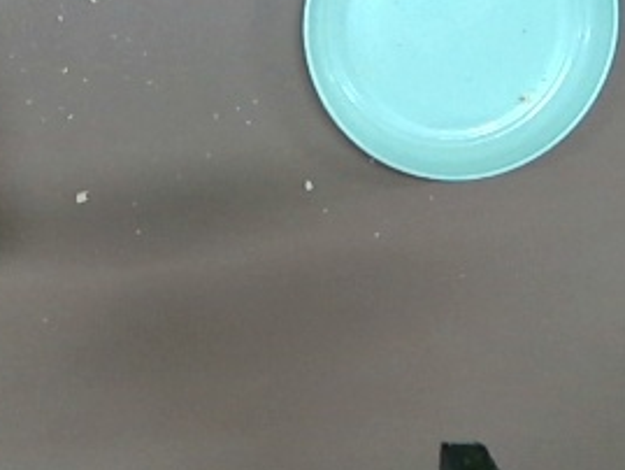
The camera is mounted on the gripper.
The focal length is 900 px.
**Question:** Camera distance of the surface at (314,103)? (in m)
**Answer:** 0.587

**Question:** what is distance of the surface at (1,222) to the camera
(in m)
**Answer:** 0.590

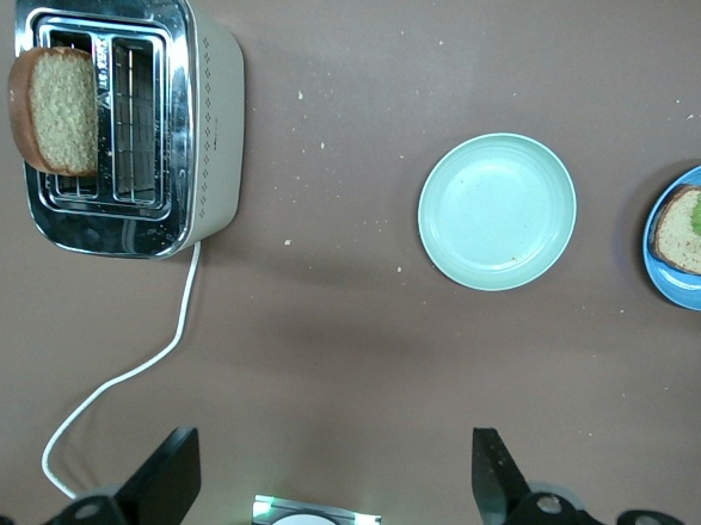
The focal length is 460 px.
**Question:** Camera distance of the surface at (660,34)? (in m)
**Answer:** 0.535

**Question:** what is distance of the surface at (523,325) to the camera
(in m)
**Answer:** 0.623

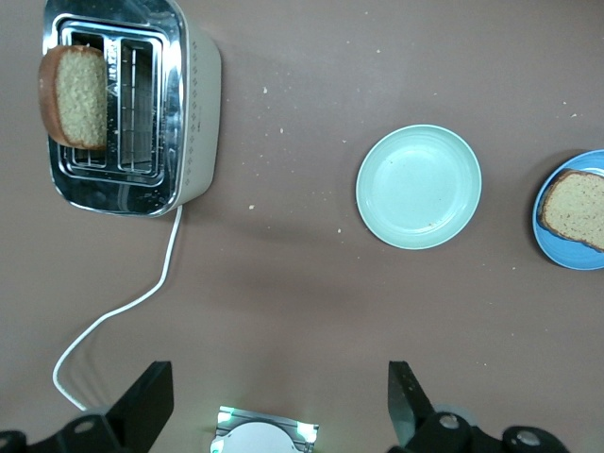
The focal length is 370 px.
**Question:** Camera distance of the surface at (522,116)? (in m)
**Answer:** 0.568

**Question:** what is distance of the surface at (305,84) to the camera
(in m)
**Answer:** 0.560

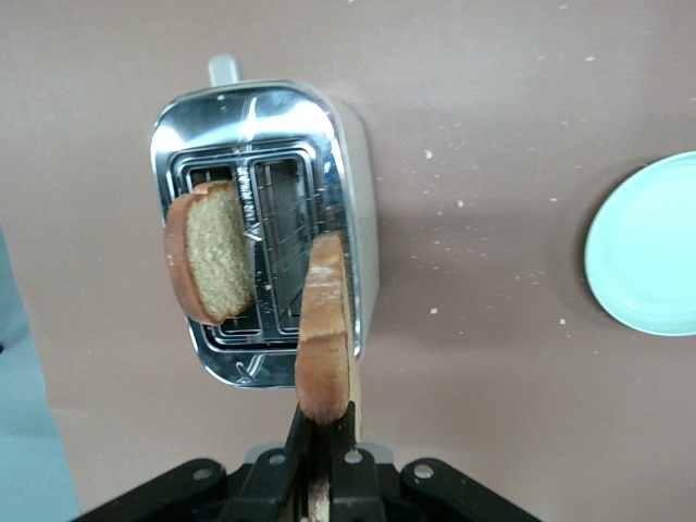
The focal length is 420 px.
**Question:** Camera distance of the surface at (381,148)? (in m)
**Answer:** 0.468

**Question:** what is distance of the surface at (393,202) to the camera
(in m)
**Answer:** 0.483

